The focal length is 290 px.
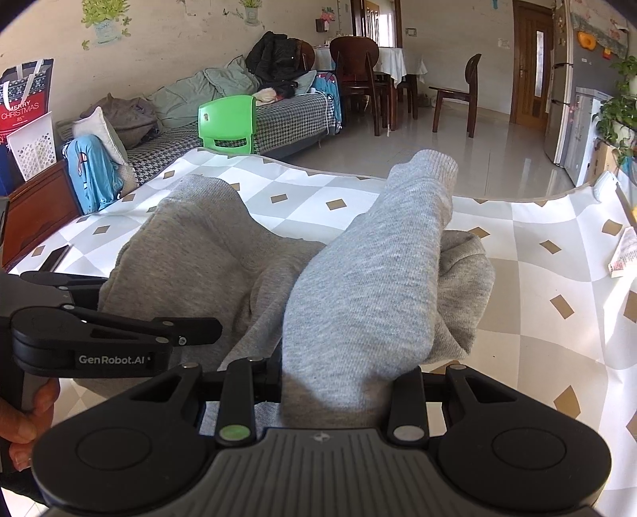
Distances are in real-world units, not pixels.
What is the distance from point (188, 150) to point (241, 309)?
113.8 centimetres

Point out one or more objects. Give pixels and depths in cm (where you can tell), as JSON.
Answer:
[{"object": "sweatshirt", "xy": [191, 247]}, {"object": "table cover", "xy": [538, 278], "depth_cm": 42.2}, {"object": "small paper packet", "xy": [623, 255]}]

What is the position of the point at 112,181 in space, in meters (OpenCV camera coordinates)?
(-0.717, -0.329, 0.806)

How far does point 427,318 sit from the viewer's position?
0.08 m

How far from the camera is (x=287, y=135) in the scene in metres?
1.56

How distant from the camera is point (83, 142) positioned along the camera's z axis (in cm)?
68.2

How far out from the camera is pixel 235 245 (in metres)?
0.21

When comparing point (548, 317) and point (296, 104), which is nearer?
point (548, 317)

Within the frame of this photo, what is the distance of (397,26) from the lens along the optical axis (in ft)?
10.52

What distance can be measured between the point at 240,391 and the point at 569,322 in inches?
19.61

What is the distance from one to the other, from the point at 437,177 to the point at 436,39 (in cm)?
479.1

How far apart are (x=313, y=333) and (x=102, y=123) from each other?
105.2cm

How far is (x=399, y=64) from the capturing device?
6.238 ft

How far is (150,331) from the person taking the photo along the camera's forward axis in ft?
0.46

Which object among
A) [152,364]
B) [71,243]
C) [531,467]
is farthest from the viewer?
[71,243]

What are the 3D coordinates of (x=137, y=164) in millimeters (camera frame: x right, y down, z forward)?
(-677, -415, 895)

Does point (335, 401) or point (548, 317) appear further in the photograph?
point (548, 317)

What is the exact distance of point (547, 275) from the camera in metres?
0.43
